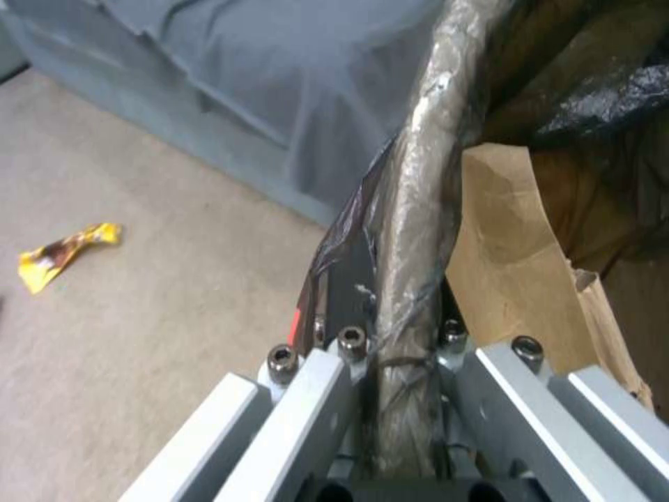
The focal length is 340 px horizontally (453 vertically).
Q1. please estimate depth for the point at (189, 319)
Options: 30.9 centimetres | 61.2 centimetres
A1. 61.2 centimetres

Q2. Guess how far the point at (111, 234) is from the lens.
Options: 700.5 centimetres | 153.8 centimetres | 72.1 centimetres | 328.3 centimetres
A2. 72.1 centimetres

Q3. Give an estimate of the distance between the point at (111, 234) and the point at (380, 104).
Options: 130.2 centimetres | 88.2 centimetres | 40.4 centimetres | 59.7 centimetres
A3. 59.7 centimetres

Q4. Which one is deeper in the image, the point at (63, 97) or the point at (380, 104)?
Options: the point at (63, 97) | the point at (380, 104)
A4. the point at (63, 97)

Q5. Range to the point at (37, 279)?
Options: 43.0 centimetres | 68.9 centimetres
A5. 68.9 centimetres

Q6. Which one is deeper in the image, the point at (293, 194) or the point at (250, 28)?
Options: the point at (250, 28) | the point at (293, 194)
A6. the point at (293, 194)

Q7. What is the distance between the point at (189, 319) and the point at (250, 28), measured point to point?
Options: 26.8 centimetres | 38.1 centimetres
A7. 38.1 centimetres

